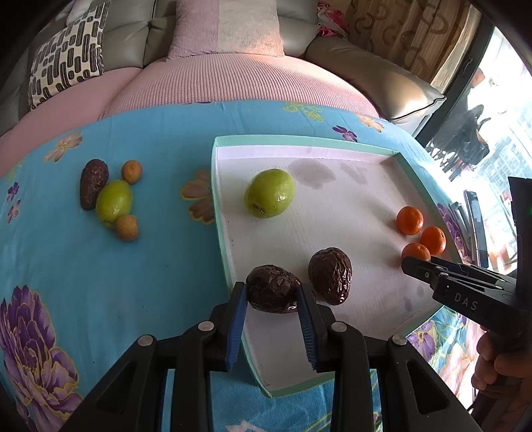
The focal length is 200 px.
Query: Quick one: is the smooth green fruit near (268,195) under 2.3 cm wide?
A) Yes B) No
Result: B)
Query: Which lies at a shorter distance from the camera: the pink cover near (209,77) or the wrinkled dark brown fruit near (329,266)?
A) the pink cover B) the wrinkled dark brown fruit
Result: B)
